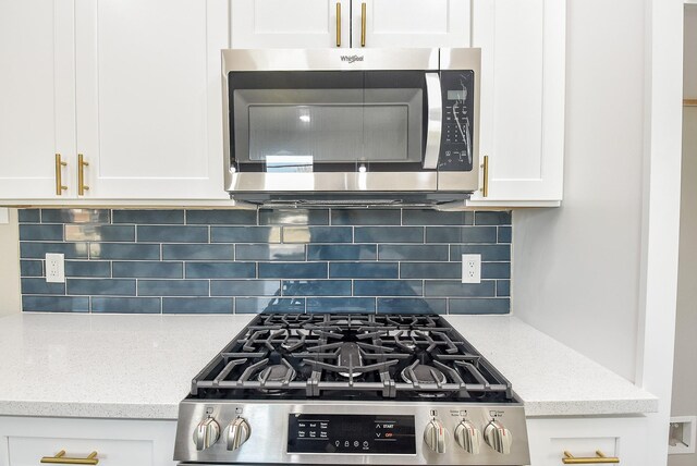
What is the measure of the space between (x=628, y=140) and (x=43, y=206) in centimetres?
184

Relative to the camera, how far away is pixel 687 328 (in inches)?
64.5

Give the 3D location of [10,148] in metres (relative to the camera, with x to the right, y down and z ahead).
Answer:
(-1.08, -0.27, 1.20)

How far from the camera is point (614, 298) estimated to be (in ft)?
3.19

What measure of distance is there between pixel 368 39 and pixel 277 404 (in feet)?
3.44

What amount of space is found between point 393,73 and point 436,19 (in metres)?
0.26

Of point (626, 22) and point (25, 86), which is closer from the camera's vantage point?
point (626, 22)

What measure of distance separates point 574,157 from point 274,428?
112 cm

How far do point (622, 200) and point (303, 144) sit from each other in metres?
0.85

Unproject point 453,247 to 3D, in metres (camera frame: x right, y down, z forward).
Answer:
(0.42, 0.06, 1.51)

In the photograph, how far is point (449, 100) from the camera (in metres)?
1.07

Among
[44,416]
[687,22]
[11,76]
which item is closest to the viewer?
[44,416]

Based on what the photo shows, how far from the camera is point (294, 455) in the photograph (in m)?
0.78

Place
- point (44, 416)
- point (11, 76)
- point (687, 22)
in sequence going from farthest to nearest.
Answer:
1. point (11, 76)
2. point (687, 22)
3. point (44, 416)

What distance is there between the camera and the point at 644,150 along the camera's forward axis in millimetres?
885

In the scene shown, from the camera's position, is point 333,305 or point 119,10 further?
point 333,305

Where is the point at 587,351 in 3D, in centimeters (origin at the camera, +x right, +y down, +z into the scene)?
(68, 34, 107)

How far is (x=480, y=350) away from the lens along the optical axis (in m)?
1.13

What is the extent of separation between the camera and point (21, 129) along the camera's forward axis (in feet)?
3.92

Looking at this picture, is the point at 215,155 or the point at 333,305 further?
the point at 333,305

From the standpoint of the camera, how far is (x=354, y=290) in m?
1.51

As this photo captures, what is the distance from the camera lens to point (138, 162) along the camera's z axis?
119cm

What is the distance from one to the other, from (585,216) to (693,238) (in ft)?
3.16
